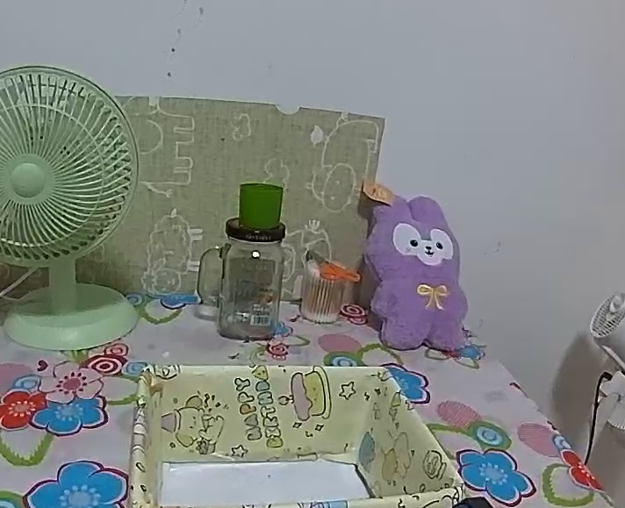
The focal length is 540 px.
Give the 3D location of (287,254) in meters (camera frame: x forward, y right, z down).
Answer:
(0.789, -0.036, 0.001)

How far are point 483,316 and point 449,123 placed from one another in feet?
1.068

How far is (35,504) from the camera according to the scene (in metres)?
0.335

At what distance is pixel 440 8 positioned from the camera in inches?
28.51

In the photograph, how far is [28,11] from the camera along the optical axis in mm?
609

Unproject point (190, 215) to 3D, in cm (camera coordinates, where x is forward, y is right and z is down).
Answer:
(74.4, -16.9, -5.6)

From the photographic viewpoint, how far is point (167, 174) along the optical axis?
0.721m

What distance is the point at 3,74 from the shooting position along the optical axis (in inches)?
17.22

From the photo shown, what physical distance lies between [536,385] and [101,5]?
968 millimetres

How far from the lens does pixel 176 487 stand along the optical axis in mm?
374

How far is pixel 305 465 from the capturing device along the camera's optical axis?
0.422 m

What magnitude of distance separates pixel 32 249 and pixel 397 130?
0.517 m

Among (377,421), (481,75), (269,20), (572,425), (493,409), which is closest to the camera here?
(377,421)

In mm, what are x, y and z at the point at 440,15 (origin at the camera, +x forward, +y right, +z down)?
(728, 197, -352)

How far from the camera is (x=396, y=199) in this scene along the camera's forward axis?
77.5cm

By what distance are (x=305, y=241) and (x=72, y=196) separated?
0.375 m

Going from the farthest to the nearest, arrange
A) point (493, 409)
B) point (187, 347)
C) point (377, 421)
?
1. point (187, 347)
2. point (493, 409)
3. point (377, 421)

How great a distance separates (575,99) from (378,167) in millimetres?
377

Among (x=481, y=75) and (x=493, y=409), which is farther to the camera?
(x=481, y=75)

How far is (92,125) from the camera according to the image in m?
0.478

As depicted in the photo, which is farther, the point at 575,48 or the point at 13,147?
the point at 575,48

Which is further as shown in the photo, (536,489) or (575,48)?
(575,48)

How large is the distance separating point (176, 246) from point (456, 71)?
48.7 centimetres
